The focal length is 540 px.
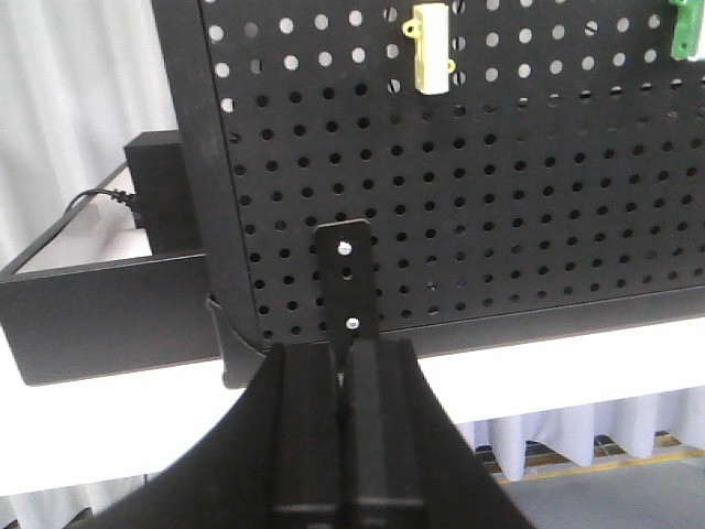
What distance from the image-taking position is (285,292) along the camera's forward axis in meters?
0.296

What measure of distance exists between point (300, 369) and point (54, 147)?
1019 millimetres

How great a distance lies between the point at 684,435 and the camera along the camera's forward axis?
4.227 ft

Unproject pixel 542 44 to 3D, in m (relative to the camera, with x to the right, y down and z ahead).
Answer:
(0.096, -0.094, 0.261)

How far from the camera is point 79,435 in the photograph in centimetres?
29.5

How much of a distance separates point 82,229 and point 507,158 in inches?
13.17

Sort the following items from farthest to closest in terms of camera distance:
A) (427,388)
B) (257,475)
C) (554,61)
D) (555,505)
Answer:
(555,505) > (554,61) > (427,388) > (257,475)

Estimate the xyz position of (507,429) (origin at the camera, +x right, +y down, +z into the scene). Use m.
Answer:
(0.367, 0.418, 1.210)

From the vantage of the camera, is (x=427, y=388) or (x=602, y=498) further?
(x=602, y=498)

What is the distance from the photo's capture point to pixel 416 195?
283 mm

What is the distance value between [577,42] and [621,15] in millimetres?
24

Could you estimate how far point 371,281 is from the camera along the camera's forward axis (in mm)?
295

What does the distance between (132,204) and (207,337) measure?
7.45 inches

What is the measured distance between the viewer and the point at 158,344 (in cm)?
33.3

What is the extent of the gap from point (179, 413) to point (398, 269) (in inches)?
5.73

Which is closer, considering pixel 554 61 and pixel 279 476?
pixel 279 476

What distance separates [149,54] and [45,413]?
75.5cm

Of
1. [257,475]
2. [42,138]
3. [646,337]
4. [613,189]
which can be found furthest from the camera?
[42,138]

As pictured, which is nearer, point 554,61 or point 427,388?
point 427,388

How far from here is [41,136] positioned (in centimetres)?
96.8

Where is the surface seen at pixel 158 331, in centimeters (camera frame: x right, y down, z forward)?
(-11.1, 5.5, 32.9)

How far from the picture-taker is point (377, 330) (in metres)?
0.307

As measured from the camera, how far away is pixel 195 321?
32.9cm
